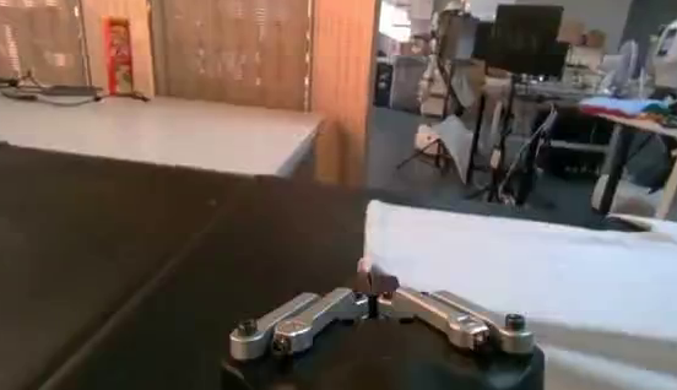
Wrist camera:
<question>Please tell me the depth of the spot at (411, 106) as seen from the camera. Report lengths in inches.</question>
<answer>268.8in</answer>
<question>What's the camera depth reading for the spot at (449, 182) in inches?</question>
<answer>131.4in</answer>
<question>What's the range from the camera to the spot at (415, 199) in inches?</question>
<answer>22.8in</answer>
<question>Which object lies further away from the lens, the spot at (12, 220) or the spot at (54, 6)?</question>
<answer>the spot at (54, 6)</answer>
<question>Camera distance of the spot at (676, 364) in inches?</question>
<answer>11.6in</answer>
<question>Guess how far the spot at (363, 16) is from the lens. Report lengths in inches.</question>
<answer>37.1in</answer>
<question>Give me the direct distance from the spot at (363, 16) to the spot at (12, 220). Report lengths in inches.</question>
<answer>31.0in</answer>
